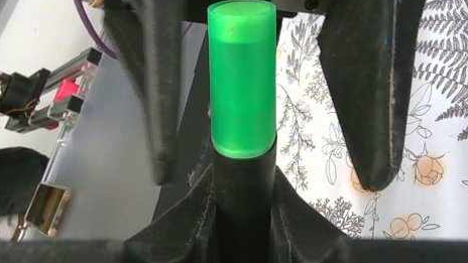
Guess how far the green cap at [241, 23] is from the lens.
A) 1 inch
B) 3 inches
B
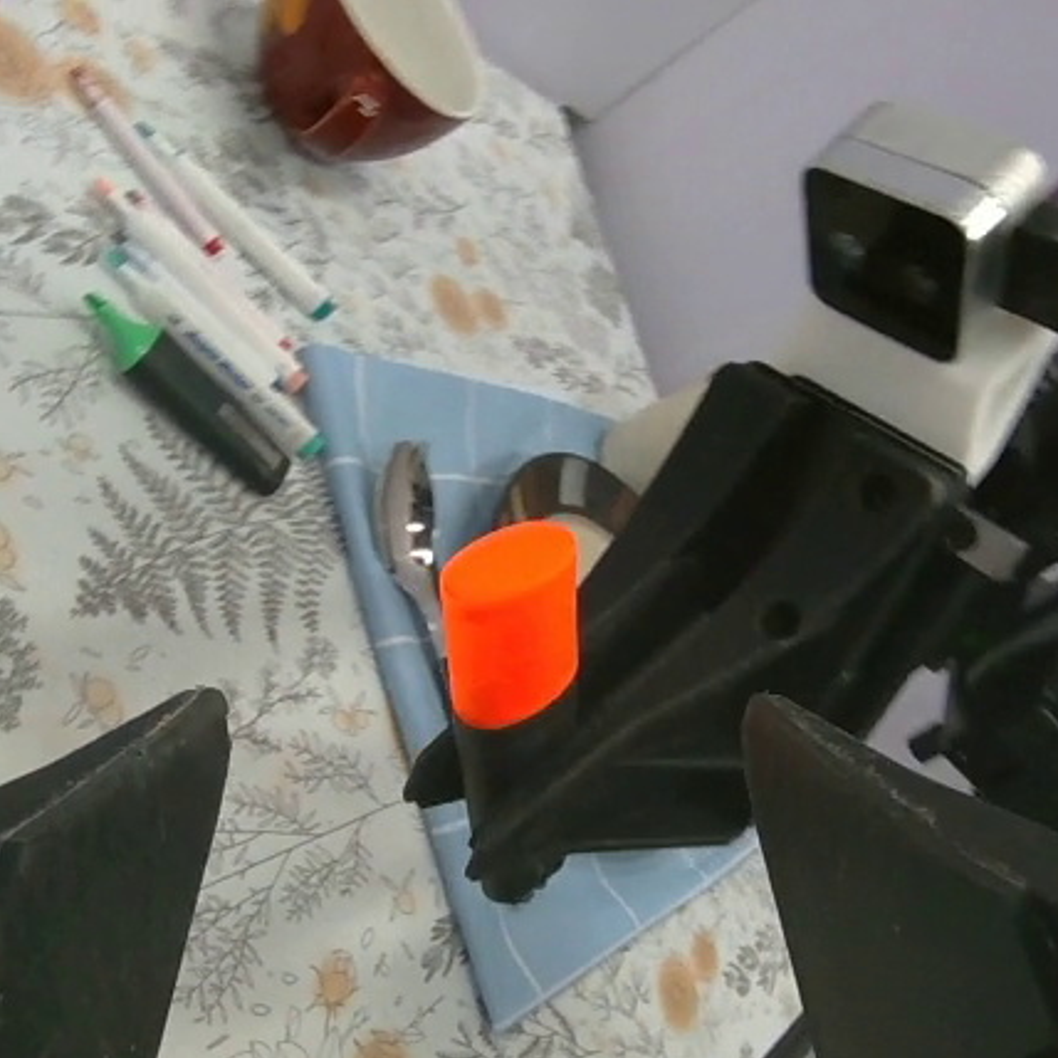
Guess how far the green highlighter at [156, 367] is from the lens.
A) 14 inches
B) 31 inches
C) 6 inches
A
